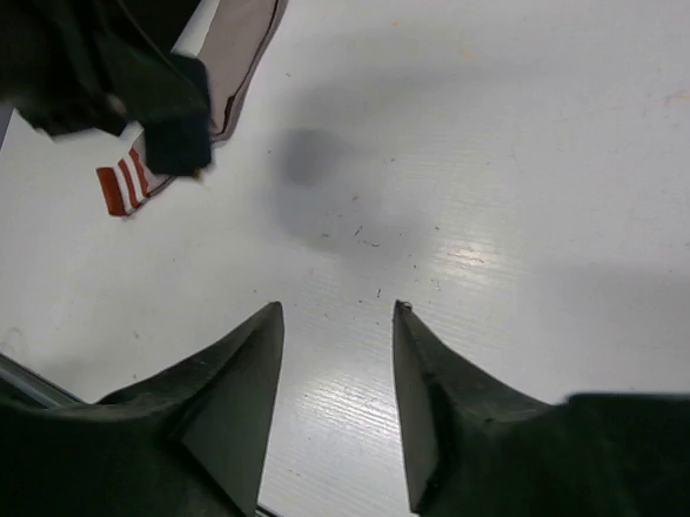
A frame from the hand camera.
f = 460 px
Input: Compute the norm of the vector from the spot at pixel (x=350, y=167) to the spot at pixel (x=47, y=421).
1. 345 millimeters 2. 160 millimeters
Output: 1. 345 millimeters
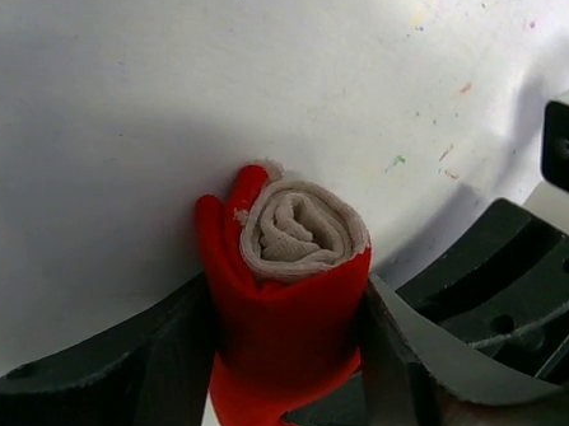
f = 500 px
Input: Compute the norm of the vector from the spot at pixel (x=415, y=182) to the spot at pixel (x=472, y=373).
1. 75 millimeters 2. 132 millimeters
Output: 2. 132 millimeters
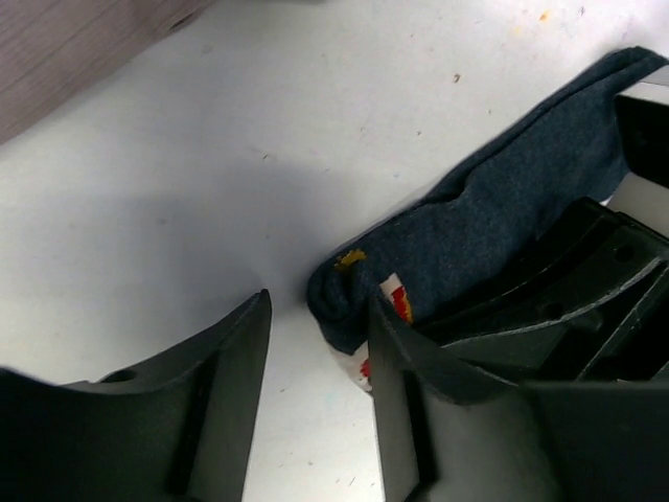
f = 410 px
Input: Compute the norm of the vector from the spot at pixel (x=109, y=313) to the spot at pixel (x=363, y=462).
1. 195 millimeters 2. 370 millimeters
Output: 1. 195 millimeters
